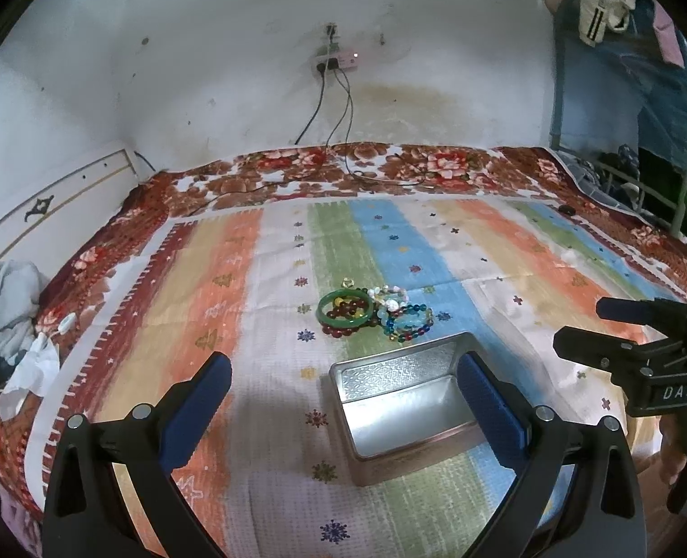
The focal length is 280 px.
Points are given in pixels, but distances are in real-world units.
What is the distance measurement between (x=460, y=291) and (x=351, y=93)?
0.94 m

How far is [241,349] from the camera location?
0.32m

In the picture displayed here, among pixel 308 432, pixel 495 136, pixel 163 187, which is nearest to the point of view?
pixel 308 432

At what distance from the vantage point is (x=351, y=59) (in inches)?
32.66

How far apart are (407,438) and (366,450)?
0.133 ft

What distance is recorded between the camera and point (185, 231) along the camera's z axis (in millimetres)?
623

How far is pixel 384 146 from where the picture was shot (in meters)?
1.01

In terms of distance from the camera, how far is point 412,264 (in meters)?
0.47

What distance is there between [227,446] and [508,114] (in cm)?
154.2

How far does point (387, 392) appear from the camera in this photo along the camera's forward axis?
267mm

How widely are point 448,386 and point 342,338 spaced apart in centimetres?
14.1

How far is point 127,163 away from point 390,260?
1186 mm

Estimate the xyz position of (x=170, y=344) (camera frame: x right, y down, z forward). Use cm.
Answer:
(-23.6, 9.0, 31.9)

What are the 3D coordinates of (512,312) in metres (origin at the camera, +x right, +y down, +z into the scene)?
(0.253, 0.051, 0.359)

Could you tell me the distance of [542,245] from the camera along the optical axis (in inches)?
20.91

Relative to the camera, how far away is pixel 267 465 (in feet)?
0.66

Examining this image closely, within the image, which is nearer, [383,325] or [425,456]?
[425,456]

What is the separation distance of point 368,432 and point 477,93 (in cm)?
135.1

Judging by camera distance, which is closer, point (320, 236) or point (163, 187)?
point (320, 236)

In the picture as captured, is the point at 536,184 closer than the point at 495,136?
Yes

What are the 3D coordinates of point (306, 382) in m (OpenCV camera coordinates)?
(-0.039, 0.112, 0.283)

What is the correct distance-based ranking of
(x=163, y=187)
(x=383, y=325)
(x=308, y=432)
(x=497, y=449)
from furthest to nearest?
(x=163, y=187)
(x=383, y=325)
(x=308, y=432)
(x=497, y=449)

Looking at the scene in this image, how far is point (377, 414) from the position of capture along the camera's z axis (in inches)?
9.82
